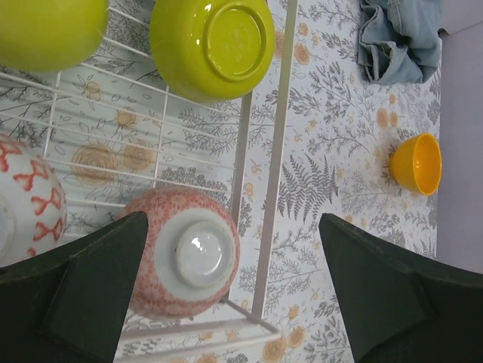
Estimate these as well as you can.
Is the gap between the fingertips and the red-patterned white bowl located at (26, 200) smaller than 0.07 metres? Reply YES or NO. NO
Tell me whether the dish rack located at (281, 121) sits left of the fingers. Reply YES or NO. NO
sideways offset the lime green bowl located at (211, 45) vs gripper
[metres] Answer in a sentence. It's 0.018 metres to the left.
How far do the fingertips need to slide left or right to match up with the pinkish bowl located at (189, 261)? [metres] Tell me briefly. Should be 0.032 metres to the left.
How far must the end effector move forward until its tips are level with the dish rack? [metres] Tell me briefly. Approximately 0.129 metres.
Measured only along the gripper's pointing direction, how far away from the fingertips is the pinkish bowl located at (189, 261)? [metres] Tell me briefly. Estimated 0.010 metres.
How far in the gripper's pointing direction does the lime green bowl located at (211, 45) lie beyond the fingertips? [metres] Answer in a sentence. The lime green bowl located at (211, 45) is 0.143 metres ahead.
